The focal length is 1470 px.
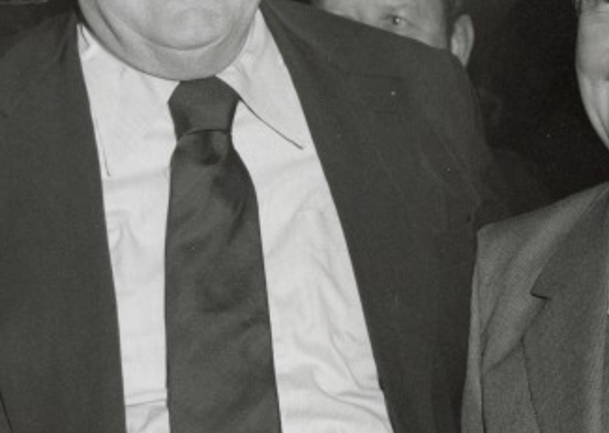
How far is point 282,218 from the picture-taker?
6.23 ft

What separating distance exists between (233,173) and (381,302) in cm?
25

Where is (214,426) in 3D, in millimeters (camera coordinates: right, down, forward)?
(-109, 253, 1781)

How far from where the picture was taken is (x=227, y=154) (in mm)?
1877

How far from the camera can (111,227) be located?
1.85 m

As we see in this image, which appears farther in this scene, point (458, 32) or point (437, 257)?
point (458, 32)

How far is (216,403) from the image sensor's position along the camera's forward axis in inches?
70.3

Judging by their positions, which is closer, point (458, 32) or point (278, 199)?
point (278, 199)

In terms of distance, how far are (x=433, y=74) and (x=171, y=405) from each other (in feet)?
2.10

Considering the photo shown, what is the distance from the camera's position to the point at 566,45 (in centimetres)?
269

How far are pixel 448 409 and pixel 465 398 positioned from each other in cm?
4

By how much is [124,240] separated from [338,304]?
0.28m

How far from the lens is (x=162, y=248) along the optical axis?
185 centimetres

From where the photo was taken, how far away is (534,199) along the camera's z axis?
227 cm

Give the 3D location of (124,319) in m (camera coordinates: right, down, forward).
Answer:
(-0.22, 0.13, 1.83)

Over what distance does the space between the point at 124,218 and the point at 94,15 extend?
0.27 metres

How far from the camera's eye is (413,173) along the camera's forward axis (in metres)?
2.00

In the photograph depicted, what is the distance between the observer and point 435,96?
6.86 feet

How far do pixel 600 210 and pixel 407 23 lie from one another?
79 cm

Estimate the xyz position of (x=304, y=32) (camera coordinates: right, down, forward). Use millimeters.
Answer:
(0, -255, 2045)

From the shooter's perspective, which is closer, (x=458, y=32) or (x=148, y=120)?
(x=148, y=120)
